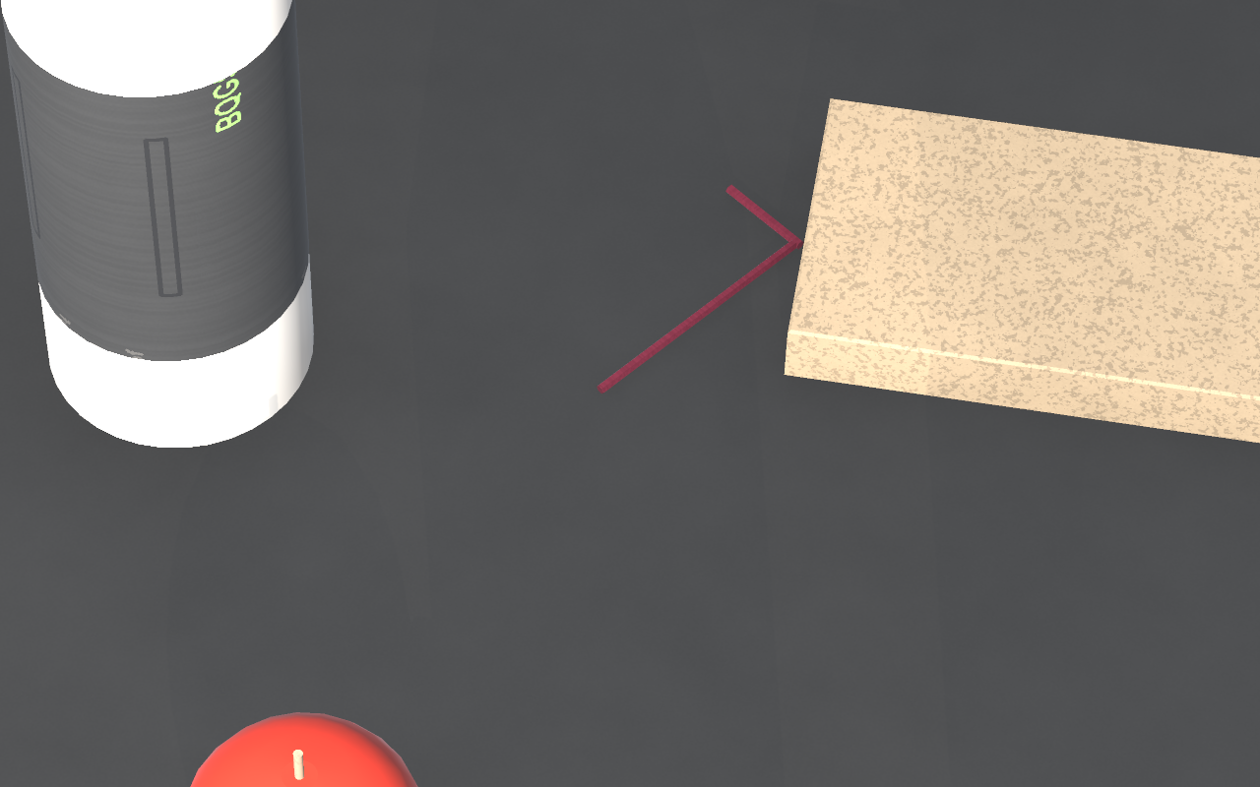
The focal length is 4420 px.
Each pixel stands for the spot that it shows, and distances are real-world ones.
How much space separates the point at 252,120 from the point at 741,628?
197 mm

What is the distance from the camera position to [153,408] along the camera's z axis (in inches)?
48.47

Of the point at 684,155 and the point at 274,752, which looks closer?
the point at 274,752

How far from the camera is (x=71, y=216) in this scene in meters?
1.174

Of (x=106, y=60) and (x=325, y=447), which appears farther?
(x=325, y=447)

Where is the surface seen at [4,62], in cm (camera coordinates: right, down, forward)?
(-18.8, -10.0, 133.1)

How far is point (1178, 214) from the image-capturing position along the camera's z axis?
4.193ft

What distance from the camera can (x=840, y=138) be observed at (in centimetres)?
129.3

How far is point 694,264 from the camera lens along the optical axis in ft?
4.231

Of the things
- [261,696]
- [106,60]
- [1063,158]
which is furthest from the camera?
[1063,158]

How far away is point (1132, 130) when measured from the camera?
1.325 m

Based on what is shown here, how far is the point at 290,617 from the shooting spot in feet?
3.974

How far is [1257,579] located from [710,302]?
17.7 cm

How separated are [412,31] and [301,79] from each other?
0.038m

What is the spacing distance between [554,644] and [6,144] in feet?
0.791

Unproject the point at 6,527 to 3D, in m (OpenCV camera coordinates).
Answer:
(-0.173, 0.037, 1.227)

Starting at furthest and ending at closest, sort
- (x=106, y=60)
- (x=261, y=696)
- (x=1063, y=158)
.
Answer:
(x=1063, y=158), (x=261, y=696), (x=106, y=60)

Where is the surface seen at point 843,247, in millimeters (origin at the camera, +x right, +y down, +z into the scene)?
(61, -42, 1268)

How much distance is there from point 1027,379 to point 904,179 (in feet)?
0.248

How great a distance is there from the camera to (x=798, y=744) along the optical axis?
1.190m

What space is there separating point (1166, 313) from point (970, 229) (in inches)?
2.45

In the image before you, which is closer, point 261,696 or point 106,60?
point 106,60

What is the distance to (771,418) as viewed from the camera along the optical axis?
1256 mm
